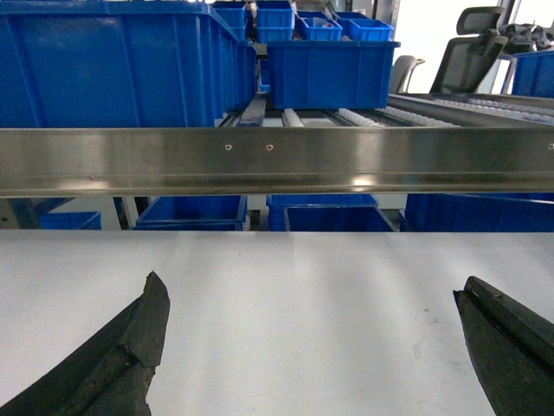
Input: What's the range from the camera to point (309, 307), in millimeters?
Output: 440mm.
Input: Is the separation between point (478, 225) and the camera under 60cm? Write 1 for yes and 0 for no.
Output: 0
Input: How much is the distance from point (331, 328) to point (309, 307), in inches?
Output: 1.6in.
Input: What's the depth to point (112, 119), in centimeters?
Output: 47.7cm.
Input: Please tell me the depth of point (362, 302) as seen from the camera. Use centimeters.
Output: 45.0cm.
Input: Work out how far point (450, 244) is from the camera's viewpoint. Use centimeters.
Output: 56.6cm.
